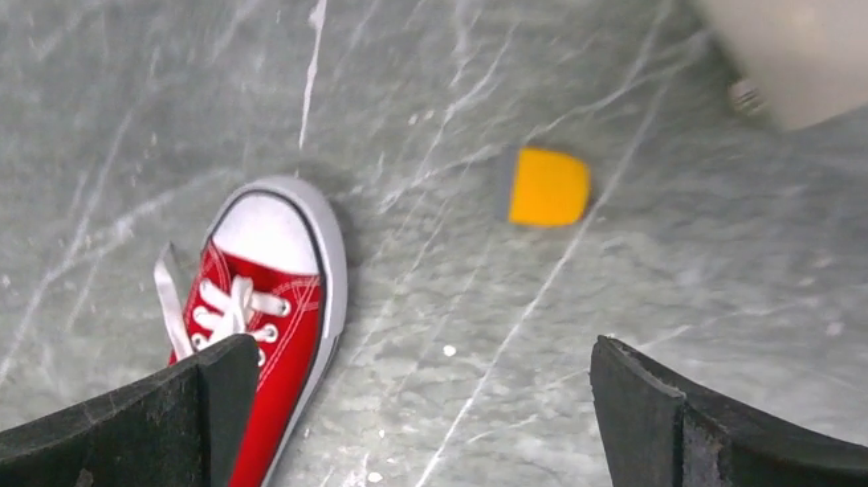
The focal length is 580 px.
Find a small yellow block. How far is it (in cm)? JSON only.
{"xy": [545, 176], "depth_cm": 32.9}
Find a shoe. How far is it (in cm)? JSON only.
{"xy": [268, 293], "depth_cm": 32.5}
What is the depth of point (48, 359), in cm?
38.8
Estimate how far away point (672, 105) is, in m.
0.342
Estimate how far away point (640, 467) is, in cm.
11.2
